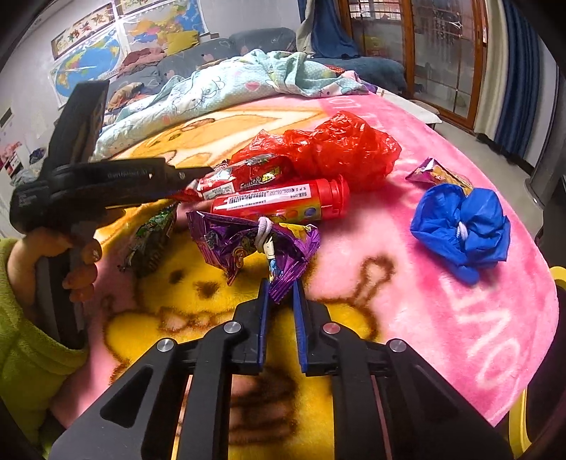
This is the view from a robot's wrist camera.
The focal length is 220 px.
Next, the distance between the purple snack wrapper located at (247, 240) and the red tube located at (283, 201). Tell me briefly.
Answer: 39 millimetres or so.
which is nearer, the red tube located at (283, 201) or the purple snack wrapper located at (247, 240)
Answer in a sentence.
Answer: The purple snack wrapper is closer to the camera.
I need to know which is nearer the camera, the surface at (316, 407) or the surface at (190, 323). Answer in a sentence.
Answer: It's the surface at (316, 407).
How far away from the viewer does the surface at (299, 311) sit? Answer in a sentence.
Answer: Its depth is about 90 millimetres.
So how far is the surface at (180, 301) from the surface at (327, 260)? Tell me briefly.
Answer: Around 103 millimetres, point to point.
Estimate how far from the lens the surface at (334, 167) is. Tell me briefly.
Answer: Maybe 144 millimetres.
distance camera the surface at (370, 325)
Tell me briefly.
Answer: 105 millimetres from the camera.
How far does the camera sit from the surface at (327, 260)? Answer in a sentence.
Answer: That's 137 millimetres.
